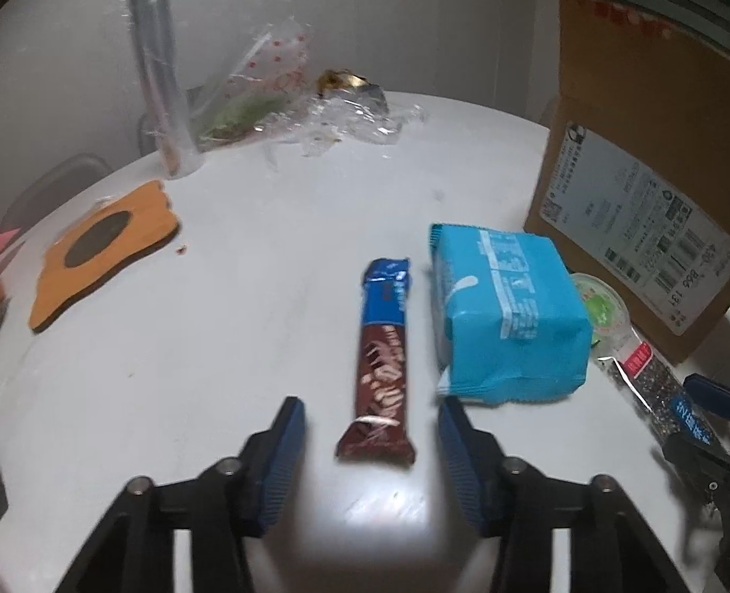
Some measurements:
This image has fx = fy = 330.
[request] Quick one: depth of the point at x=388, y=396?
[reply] 12.6 cm
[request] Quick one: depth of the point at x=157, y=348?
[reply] 16.5 cm
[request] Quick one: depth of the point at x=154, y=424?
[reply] 13.1 cm
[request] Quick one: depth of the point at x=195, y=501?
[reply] 5.9 cm
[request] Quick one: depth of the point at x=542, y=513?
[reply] 5.3 cm
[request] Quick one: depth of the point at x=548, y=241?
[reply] 15.5 cm
